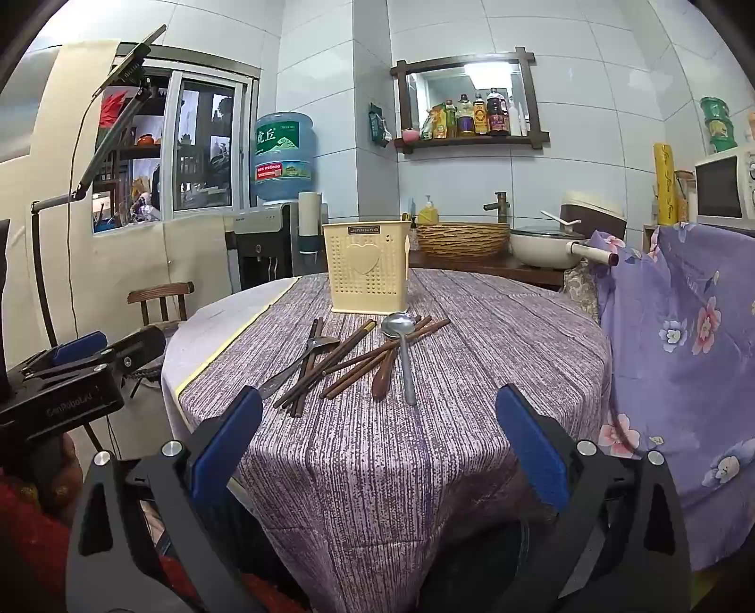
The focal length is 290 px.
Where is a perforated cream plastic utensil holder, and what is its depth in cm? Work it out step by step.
Location: (366, 267)
Edge pixels: (328, 271), (407, 266)
Size in the image = sqrt((407 - 328)**2 + (271 - 266)**2) = 79 px
True size ~ 13.6 cm
Distance = focal length * true size / size in the image = 290 * 13.6 / 79 = 49.9 cm
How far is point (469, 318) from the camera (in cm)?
45.7
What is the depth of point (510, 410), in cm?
10.0
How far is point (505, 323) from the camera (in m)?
0.419
